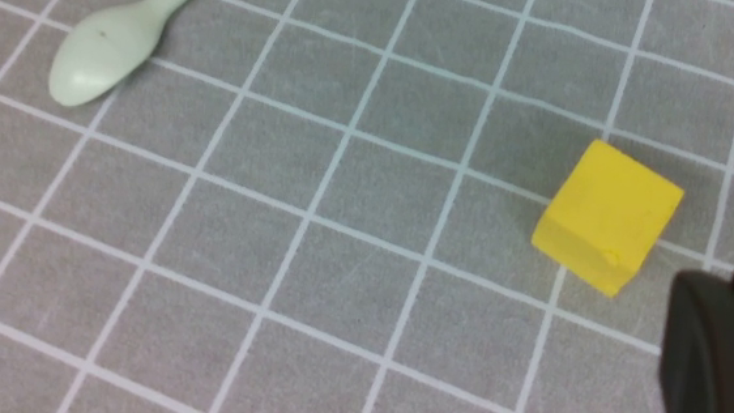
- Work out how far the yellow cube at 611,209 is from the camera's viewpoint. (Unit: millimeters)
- 265 millimeters
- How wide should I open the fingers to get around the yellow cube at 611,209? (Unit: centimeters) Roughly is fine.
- 3 centimeters
